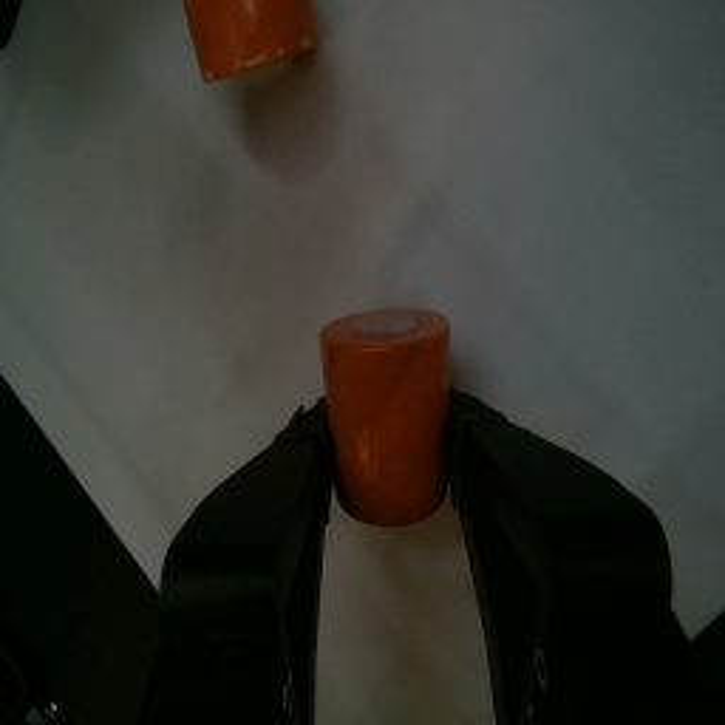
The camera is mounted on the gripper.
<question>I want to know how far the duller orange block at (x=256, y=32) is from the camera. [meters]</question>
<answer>0.128</answer>
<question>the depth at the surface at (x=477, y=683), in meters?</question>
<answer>0.163</answer>
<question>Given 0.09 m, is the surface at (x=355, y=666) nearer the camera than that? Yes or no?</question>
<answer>no</answer>
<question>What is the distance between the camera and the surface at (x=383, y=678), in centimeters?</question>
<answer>17.5</answer>
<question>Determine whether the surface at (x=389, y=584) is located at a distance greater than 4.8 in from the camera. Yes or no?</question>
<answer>yes</answer>
